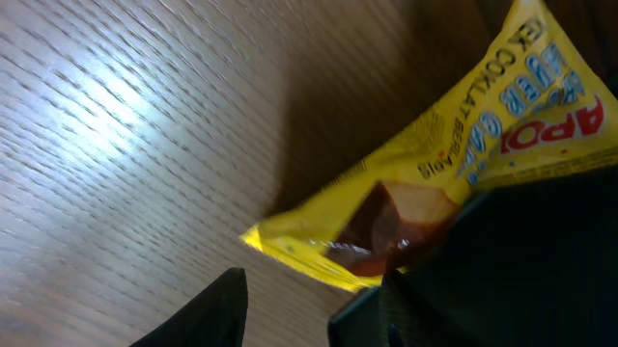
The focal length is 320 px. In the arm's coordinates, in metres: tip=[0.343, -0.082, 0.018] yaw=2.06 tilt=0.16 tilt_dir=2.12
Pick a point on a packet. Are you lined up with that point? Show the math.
Packet: pixel (518, 128)
Where the gripper would land: (304, 268)
Gap right in the image ~ 0.056 m
Gap up in the image ~ 0.047 m
Image right, in the arm's axes = (cos(yaw), sin(yaw)) = (cos(2.06), sin(2.06)) = (-0.470, 0.883)
Image up, in the arm's axes = (-sin(yaw), cos(yaw)) = (-0.883, -0.470)
Move = gap right * image right + gap up * image up = 0.056 * (-0.470, 0.883) + 0.047 * (-0.883, -0.470) = (-0.068, 0.027) m
Target = tip + move = (0.343, -0.082) + (-0.068, 0.027) = (0.275, -0.055) m
Length of the move = sqrt((-0.068)**2 + 0.027**2) = 0.073 m
Lined up (within 0.02 m)? 0.073 >= 0.02, so no
